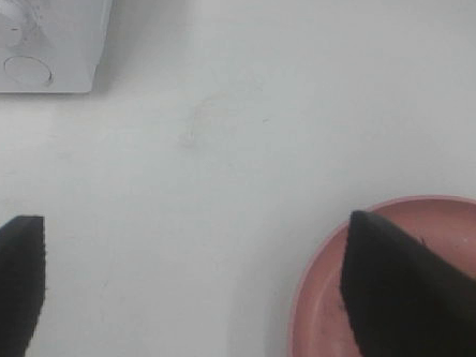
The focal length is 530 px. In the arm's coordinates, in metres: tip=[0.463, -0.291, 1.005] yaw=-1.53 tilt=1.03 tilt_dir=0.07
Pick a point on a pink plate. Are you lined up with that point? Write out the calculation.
Pink plate: at (317, 316)
Going straight down, the gripper lands: below the image
Gap right in the image ≈ 0.071 m
Gap up in the image ≈ 0.058 m
Image right, in the arm's axes = (cos(yaw), sin(yaw)) = (cos(-1.53), sin(-1.53)) = (0.041, -0.999)
Image up, in the arm's axes = (-sin(yaw), cos(yaw)) = (0.999, 0.041)
Move = gap right * image right + gap up * image up = 0.071 * (0.041, -0.999) + 0.058 * (0.999, 0.041) = (0.061, -0.069) m
Target = tip + move = (0.463, -0.291) + (0.061, -0.069) = (0.524, -0.360) m
Length of the move = sqrt(0.061^2 + (-0.069)^2) = 0.092 m
Lined up (within 0.02 m)? 0.092 >= 0.02, so no
